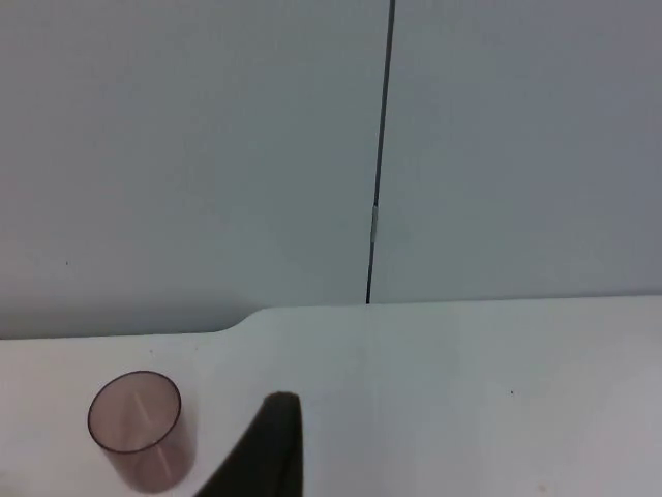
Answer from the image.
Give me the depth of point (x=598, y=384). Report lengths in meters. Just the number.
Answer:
0.618
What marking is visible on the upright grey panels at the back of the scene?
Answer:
A thin, dark, nearly vertical line runs between the panels.
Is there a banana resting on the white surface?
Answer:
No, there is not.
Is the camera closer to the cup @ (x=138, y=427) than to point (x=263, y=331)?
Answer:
Yep
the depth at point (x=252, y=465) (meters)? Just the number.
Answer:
0.087
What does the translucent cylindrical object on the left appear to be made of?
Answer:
Tinted plastic or glass
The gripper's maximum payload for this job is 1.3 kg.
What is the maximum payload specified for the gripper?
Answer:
1.3 kg
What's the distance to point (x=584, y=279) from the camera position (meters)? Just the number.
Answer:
0.670
